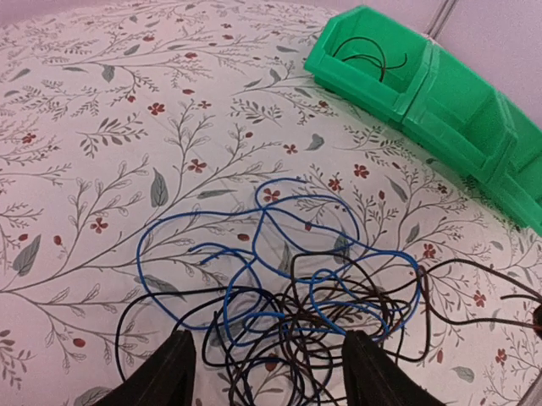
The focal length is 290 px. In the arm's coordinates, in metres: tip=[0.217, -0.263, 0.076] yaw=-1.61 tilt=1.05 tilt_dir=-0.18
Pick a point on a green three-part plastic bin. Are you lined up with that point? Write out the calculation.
Green three-part plastic bin: at (367, 58)
Where the gripper would land if it went straight down: (239, 354)
Error right in the picture ≈ 0.169 m
Error up in the picture ≈ 0.382 m
Picture right, in the arm's axes = (cos(yaw), sin(yaw)) = (cos(-1.61), sin(-1.61)) = (-0.039, -0.999)
Picture up, in the arm's axes = (-sin(yaw), cos(yaw)) = (0.999, -0.039)
Move = error right × picture right + error up × picture up = 0.169 × (-0.039, -0.999) + 0.382 × (0.999, -0.039) = (0.375, -0.184) m
Goal = tip + move = (0.217, -0.263) + (0.375, -0.184) = (0.592, -0.447) m
Distance to move = √(0.375² + (-0.184)²) = 0.418 m
Lined up (within 0.02 m)? 0.418 ≥ 0.02, so no
